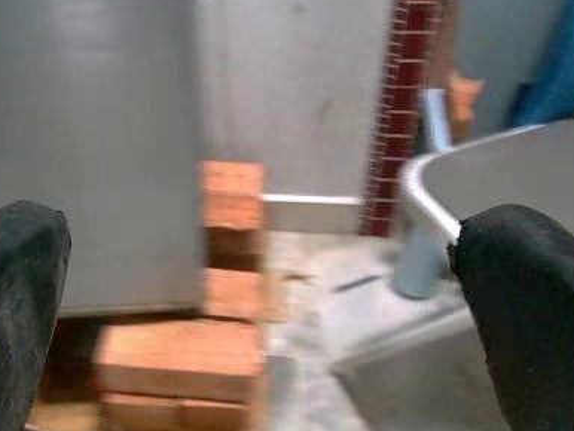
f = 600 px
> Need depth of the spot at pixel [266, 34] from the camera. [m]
0.997
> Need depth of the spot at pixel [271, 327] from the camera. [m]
1.059
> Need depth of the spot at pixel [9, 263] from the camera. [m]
0.072
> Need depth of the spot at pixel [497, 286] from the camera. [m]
0.093
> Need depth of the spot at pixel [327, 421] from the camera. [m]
0.931
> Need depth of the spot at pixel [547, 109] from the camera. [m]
0.855
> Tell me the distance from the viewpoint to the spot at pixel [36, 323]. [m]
0.082
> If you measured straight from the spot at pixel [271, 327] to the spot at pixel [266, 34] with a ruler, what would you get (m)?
0.503
